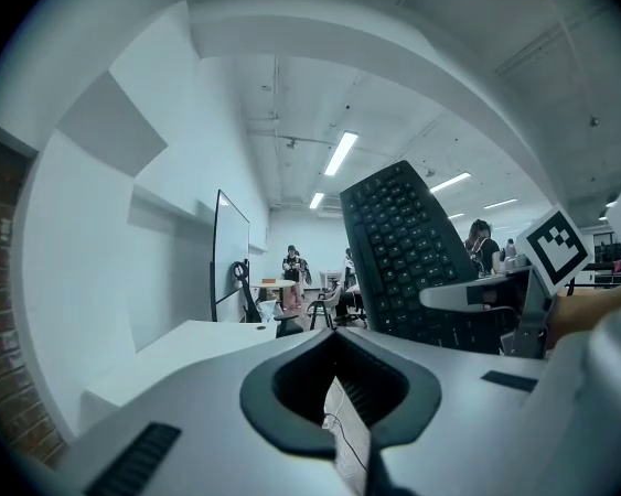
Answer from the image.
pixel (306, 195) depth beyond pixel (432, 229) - 15.8 ft
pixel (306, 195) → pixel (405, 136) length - 10.6 ft
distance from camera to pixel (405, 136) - 7.8 ft
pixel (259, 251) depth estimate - 13.8 ft
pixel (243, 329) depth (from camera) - 3.0 ft
